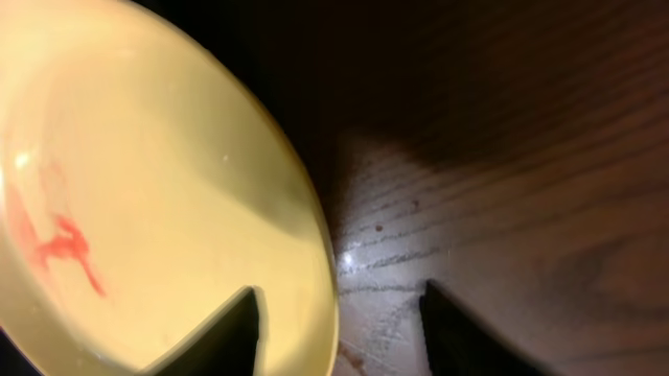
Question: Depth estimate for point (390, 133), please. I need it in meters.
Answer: approx. 0.129 m

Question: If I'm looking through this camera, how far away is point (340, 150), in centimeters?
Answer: approx. 13.4 cm

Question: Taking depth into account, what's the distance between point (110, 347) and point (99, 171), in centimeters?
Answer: approx. 9.1 cm

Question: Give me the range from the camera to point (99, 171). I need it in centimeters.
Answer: approx. 14.1 cm

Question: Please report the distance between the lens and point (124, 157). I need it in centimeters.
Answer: approx. 13.7 cm

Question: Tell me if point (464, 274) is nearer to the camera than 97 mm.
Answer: no

